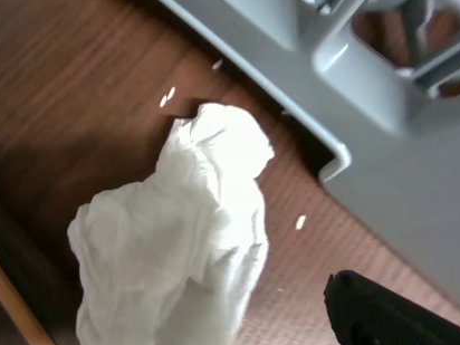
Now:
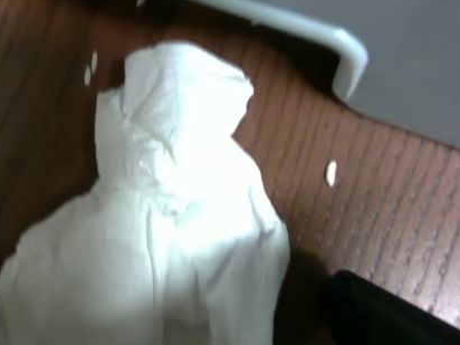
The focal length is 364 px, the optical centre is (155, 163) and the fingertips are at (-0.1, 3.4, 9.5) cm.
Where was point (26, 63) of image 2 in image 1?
[119, 72]
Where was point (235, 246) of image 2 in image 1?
[236, 246]
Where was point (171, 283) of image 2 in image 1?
[197, 255]
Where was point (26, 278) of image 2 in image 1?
[102, 222]
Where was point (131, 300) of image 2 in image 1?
[175, 257]
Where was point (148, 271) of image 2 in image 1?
[189, 242]
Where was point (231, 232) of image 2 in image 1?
[237, 237]
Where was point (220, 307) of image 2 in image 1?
[221, 281]
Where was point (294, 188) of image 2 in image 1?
[276, 223]
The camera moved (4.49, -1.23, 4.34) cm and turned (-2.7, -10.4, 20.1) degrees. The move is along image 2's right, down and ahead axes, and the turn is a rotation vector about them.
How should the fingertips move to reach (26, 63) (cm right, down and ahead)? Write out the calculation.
In image 1: (119, 72)
Lens distortion: small
Corrected for the turn = (119, 72) rotated by (2.7, 10.4, -20.1) degrees = (152, 61)
Parallax in x = 152 − 26 = 126 px
Pixels from centre = 152 − 155 = -3 px
Depth = (focal length × move right − pixels from centre × move ahead) ÷ parallax = (364 × 4.49 − (-3) × 4.34) ÷ 126 = (1634.36 − (-13.02)) ÷ 126 = 1647.38 ÷ 126 = 13.1 cm
Right of the camera = (x − centre x) × depth ÷ focal length = (26 − 155) × 13.1 ÷ 364 = -4.6 cm
Down from the camera = (y − centre y) × depth ÷ focal length = (63 − 163) × 13.1 ÷ 364 = -3.6 cm
Offset = (right, down, depth) − fingertips = (-4.6, -3.6, 13.1) − (-0.1, 3.4, 9.5) = (-4.5, -7.0, 3.6) cm
Between the fingers? no
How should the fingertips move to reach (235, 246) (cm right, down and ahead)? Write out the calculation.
In image 1: (236, 246)
Lens distortion: small
Corrected for the turn = (236, 246) rotated by (2.7, 10.4, -20.1) degrees = (329, 187)
Parallax in x = 329 − 235 = 94 px
Pixels from centre = 329 − 155 = 174 px
Depth = (focal length × move right − pixels from centre × move ahead) ÷ parallax = (364 × 4.49 − 174 × 4.34) ÷ 94 = (1634.36 − 755.16) ÷ 94 = 879.2 ÷ 94 = 9.4 cm
Right of the camera = (x − centre x) × depth ÷ focal length = (235 − 155) × 9.4 ÷ 364 = 2.1 cm
Down from the camera = (y − centre y) × depth ÷ focal length = (246 − 163) × 9.4 ÷ 364 = 2.1 cm
Offset = (right, down, depth) − fingertips = (2.1, 2.1, 9.4) − (-0.1, 3.4, 9.5) = (2.2, -1.3, -0.1) cm
Between the fingers? maybe
